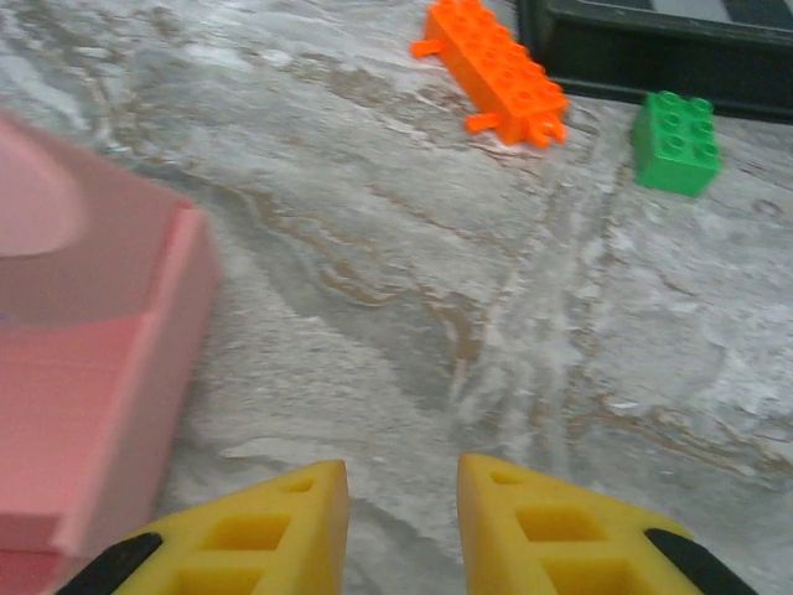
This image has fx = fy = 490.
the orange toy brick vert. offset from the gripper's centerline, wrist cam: up by 0.06 meters
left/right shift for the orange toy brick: right by 0.06 meters
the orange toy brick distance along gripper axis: 0.18 meters
